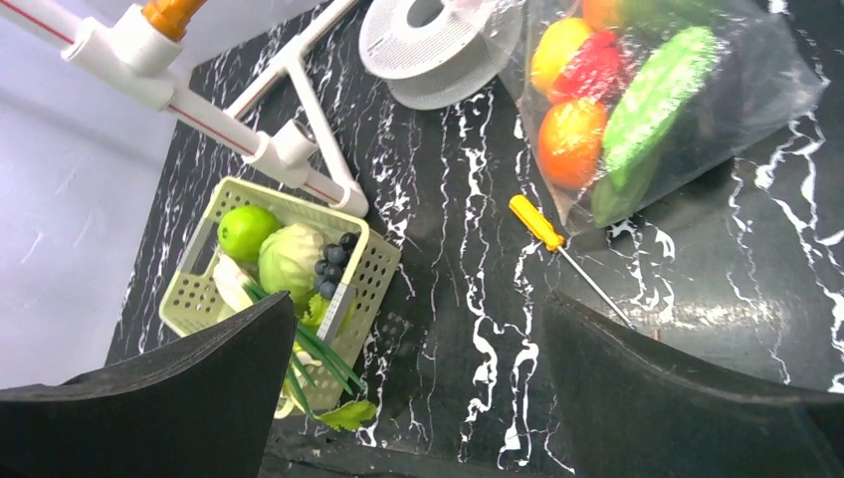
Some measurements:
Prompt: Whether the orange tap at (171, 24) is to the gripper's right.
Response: Nope.

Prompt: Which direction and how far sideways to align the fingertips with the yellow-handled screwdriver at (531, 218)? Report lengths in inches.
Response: 4.6 in right.

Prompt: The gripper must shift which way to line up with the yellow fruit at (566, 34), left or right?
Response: Right.

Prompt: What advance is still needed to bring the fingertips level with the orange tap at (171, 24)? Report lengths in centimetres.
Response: Approx. 22.6 cm.

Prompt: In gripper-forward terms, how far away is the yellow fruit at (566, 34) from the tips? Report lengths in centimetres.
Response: Approx. 31.6 cm.

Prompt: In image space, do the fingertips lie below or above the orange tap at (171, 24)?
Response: Below.

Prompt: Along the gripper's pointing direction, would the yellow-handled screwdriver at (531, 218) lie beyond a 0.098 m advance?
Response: Yep.

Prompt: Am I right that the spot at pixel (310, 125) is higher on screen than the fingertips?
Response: Yep.

